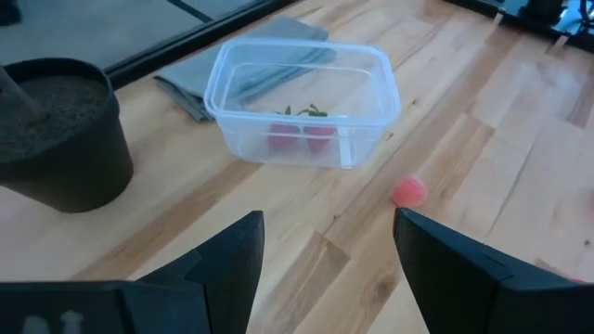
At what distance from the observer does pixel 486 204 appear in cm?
31.0

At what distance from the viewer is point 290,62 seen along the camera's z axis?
1.130 feet

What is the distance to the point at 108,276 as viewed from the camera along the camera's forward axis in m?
0.250

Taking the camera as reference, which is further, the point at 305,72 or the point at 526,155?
the point at 305,72

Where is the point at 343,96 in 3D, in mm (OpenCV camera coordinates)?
(59, -99, 402)

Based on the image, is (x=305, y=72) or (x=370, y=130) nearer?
(x=370, y=130)

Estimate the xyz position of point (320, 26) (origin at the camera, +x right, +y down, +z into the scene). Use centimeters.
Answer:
(3.5, -24.5, 51.0)

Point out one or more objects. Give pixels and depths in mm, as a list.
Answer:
- grey slab (249, 67): 342 mm

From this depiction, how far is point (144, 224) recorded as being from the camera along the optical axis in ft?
0.915

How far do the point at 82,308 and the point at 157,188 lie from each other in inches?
11.49

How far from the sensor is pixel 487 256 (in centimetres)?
6.8

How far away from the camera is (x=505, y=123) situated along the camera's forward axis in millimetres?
385

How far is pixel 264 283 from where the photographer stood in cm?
25.3

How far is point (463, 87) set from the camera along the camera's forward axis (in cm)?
42.7

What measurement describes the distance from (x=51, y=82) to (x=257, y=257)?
291mm

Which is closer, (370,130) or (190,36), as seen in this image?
(370,130)

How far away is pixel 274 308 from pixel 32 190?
8.33 inches

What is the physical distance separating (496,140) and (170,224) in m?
0.382
